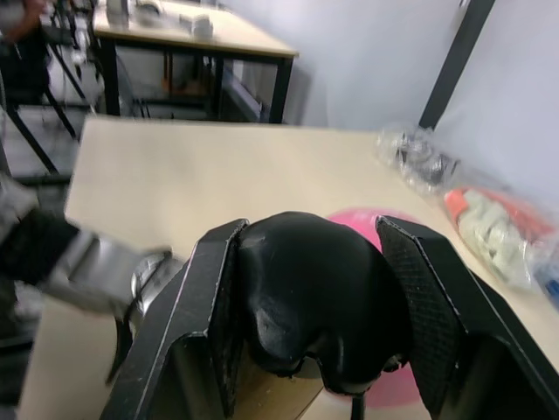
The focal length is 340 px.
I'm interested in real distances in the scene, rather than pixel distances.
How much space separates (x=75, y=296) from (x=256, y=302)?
26.3 centimetres

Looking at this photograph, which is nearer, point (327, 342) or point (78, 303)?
point (327, 342)

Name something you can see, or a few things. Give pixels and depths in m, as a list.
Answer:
- black T-handle [307,293]: 0.069 m

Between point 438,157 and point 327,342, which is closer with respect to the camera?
point 327,342

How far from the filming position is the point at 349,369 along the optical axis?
0.06 meters

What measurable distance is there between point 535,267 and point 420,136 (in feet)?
1.31

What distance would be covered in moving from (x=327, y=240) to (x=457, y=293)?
0.098ft

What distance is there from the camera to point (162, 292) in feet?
0.21

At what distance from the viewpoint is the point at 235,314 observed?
0.07 meters

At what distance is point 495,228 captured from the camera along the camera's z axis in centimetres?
53.4

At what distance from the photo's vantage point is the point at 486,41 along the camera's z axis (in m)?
0.84

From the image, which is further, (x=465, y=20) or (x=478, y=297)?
(x=465, y=20)

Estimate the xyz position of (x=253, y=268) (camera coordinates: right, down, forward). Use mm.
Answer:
(-5, 13, 74)

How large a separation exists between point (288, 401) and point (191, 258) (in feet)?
0.19

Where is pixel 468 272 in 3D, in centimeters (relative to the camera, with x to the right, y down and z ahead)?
(3.6, 1.2, 6.5)

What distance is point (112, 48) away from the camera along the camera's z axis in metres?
1.28

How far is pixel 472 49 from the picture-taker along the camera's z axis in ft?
2.86

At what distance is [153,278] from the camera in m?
0.29
